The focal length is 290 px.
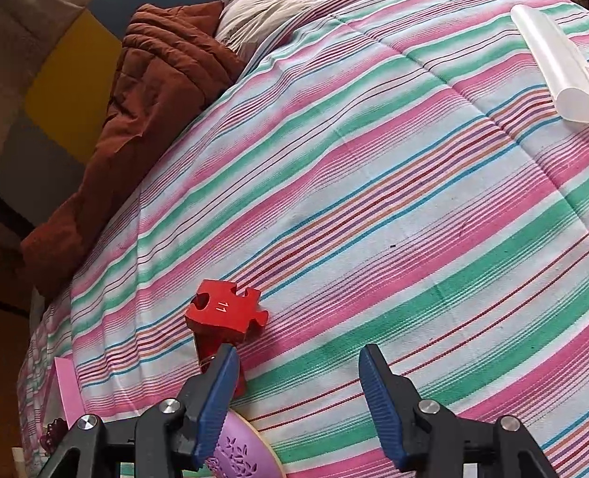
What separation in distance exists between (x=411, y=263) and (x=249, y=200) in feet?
0.433

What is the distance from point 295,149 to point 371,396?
18.5cm

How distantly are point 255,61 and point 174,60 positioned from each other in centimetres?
11.2

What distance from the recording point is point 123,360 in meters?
0.229

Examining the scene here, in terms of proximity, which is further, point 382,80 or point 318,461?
point 382,80

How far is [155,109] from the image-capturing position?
0.315 meters

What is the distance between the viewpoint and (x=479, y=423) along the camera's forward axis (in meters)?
0.062

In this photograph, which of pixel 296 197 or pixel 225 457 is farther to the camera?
pixel 296 197

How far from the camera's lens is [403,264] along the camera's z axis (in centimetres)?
14.5

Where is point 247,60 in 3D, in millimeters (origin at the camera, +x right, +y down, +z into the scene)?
(-68, -263, 361)

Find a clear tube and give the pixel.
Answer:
(559,66)

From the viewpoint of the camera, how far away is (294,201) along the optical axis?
19.9cm

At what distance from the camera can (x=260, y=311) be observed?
164mm

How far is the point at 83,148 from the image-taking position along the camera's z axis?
0.706 meters

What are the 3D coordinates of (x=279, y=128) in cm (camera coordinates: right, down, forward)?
(-1.3, -9.7, 24.1)

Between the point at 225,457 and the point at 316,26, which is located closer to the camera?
the point at 225,457

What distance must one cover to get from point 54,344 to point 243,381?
448 millimetres

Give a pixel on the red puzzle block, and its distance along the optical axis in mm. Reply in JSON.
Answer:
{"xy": [224, 311], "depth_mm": 159}

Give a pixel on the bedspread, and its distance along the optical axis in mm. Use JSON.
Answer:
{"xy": [398, 226], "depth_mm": 155}

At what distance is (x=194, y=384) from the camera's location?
0.281 ft
